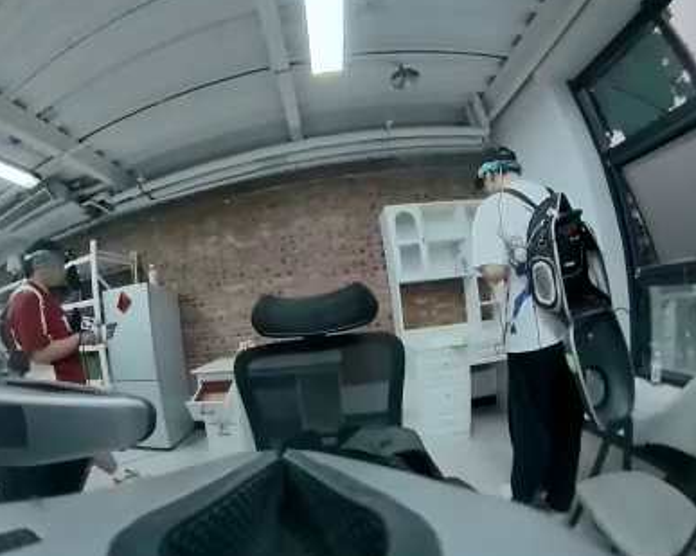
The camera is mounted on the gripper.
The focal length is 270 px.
[request] The surface at column 353, row 182 and the chair at column 326, row 375: which is further from the camera?
[reply] I'd go with the surface at column 353, row 182.
[request] Point to any bag.
[reply] column 398, row 447
[request] Estimate how far from the lens the surface at column 196, row 144 is. Use cm.
[reply] Roughly 225 cm.
[request] Which one's further back, the surface at column 409, row 179 or the surface at column 236, row 101?
[reply] The surface at column 409, row 179 is further.
